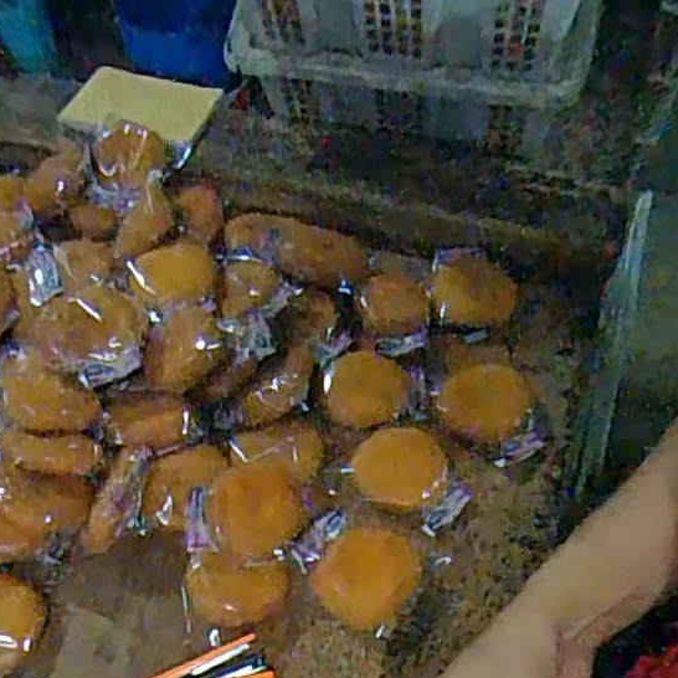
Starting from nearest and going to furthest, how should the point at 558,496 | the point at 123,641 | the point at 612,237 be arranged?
the point at 123,641 → the point at 558,496 → the point at 612,237

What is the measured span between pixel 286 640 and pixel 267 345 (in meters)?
0.260

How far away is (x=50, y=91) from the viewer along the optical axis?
1108 mm

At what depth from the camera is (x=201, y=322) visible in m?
0.703

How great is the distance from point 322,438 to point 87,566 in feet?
0.754

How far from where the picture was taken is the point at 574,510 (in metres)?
0.635

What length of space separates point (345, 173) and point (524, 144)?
19.1cm

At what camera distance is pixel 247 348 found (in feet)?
2.232

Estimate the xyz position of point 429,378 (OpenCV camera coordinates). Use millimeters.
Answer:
(87, 42, 716)

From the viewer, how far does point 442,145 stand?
835 mm

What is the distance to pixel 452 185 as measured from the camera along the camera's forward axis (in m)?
0.858

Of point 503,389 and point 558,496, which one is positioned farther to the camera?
point 503,389

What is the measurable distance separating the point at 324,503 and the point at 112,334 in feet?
0.833

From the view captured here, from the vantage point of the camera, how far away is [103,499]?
614mm

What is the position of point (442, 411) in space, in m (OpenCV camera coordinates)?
(0.098, 0.072, 0.696)

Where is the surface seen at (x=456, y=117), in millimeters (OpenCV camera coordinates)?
(120, -216, 806)

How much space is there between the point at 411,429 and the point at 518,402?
10.9 cm

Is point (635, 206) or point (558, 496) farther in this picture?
point (635, 206)

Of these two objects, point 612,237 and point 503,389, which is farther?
point 612,237

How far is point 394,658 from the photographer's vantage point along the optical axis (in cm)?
55.4

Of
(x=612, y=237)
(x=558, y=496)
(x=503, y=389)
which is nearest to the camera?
(x=558, y=496)

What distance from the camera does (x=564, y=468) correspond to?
2.168 feet

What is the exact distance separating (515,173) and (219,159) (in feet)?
1.061
